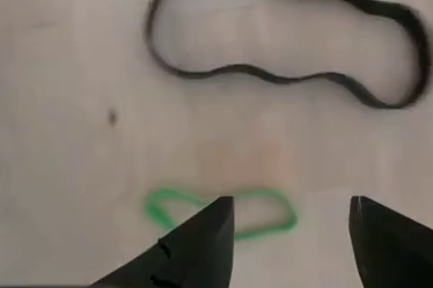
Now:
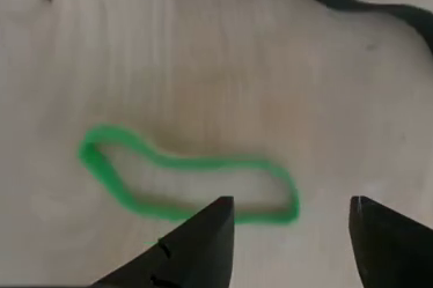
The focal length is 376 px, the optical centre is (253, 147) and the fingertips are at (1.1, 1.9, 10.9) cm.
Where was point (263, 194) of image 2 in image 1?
[269, 212]
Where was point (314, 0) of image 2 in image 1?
[269, 83]
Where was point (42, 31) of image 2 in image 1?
[112, 140]
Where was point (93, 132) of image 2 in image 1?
[152, 193]
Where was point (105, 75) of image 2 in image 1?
[154, 158]
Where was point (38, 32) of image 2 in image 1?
[110, 141]
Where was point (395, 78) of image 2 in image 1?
[333, 116]
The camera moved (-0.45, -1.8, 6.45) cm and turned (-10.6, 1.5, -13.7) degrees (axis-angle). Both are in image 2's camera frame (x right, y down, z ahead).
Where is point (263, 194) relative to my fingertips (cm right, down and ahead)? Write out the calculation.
Same point in image 1: (269, 212)
Lens distortion: small
Without the rotation = (269, 212) rotated by (10.6, -1.5, 13.7) degrees = (252, 143)
Disparity in y = 143 - 194 = -51 px
Pixels from centre = 143 - 147 = -4 px
Depth = (focal length * move down - pixels from centre * move ahead) / disparity = (376 * (-1.8) - (-4) * 6.45) / (-51) = (-676.8 - (-25.8)) / (-51) = -651 / (-51) = 12.8 cm
Right of the camera = (x - centre x) * depth / focal length = (263 - 253) * 12.8 / 376 = 0.3 cm
Down from the camera = (y - centre y) * depth / focal length = (194 - 147) * 12.8 / 376 = 1.6 cm
From the fingertips = (right, down, depth) - fingertips = (0.3, 1.6, 12.8) - (1.1, 1.9, 10.9) = (-0.8, -0.3, 1.9) cm
Between the fingers? no
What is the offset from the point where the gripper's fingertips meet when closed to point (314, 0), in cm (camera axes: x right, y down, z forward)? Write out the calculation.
Same point in image 1: (269, 83)
Lens distortion: small
Without the rotation = (269, 83) rotated by (10.6, -1.5, 13.7) degrees = (284, 14)
Disparity in x = 284 - 314 = -30 px
Pixels from centre = 284 - 253 = 31 px
Depth = (focal length * move right - pixels from centre * move ahead) / disparity = (376 * (-0.45) - 31 * 6.45) / (-30) = (-169.2 - 199.95) / (-30) = -369.15 / (-30) = 12.3 cm
Right of the camera = (x - centre x) * depth / focal length = (314 - 253) * 12.3 / 376 = 2.0 cm
Down from the camera = (y - centre y) * depth / focal length = (0 - 147) * 12.3 / 376 = -4.8 cm
From the fingertips = (right, down, depth) - fingertips = (2.0, -4.8, 12.3) - (1.1, 1.9, 10.9) = (0.9, -6.7, 1.4) cm
Between the fingers? no
